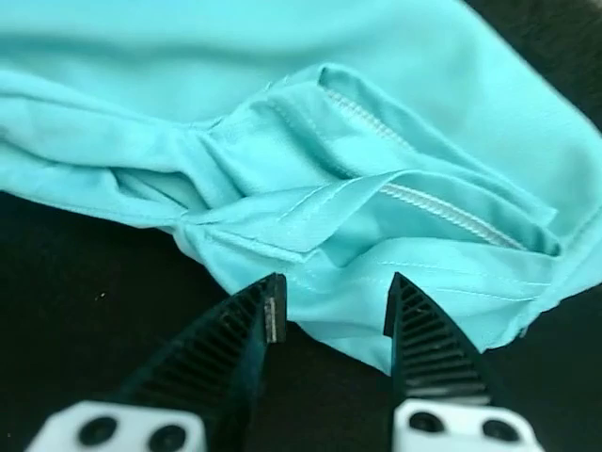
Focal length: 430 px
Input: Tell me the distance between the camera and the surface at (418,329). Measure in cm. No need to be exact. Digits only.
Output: 10
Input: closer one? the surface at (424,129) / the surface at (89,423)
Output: surface at (89,423)
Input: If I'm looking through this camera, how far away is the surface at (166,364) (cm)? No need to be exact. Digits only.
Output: 9
